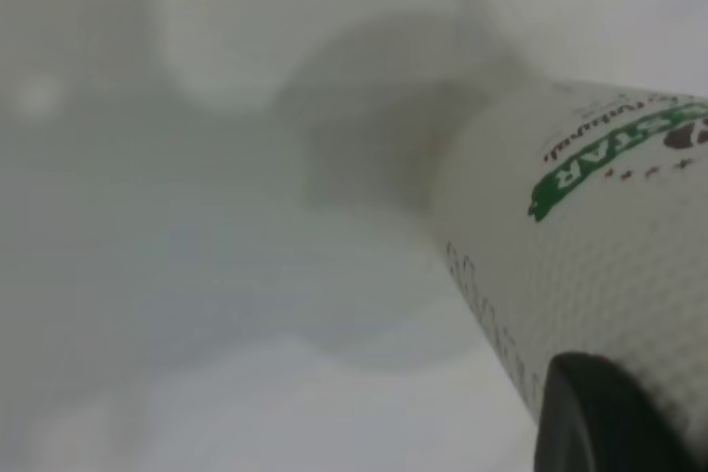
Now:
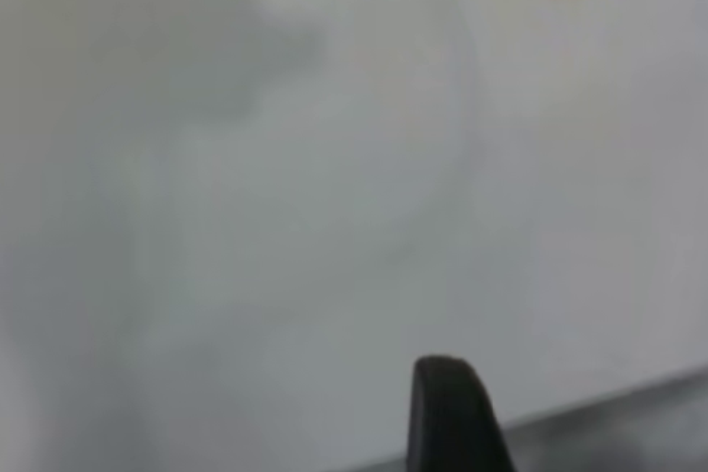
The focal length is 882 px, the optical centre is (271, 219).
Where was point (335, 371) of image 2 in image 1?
out of view
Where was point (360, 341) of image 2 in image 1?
out of view
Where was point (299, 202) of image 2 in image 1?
out of view
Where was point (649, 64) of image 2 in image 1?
out of view
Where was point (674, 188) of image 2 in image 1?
out of view
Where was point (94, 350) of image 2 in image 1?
out of view
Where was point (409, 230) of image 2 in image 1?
out of view
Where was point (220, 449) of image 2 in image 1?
out of view
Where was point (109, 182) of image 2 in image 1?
out of view
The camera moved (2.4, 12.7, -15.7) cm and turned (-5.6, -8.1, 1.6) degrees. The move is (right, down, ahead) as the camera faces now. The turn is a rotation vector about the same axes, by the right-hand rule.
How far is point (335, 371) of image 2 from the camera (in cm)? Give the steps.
Match in image 1: out of view, so can't triangulate
Estimated depth ≈ 46.5 cm
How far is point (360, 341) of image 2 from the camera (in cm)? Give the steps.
Match in image 1: out of view, so can't triangulate
Estimated depth ≈ 46.1 cm
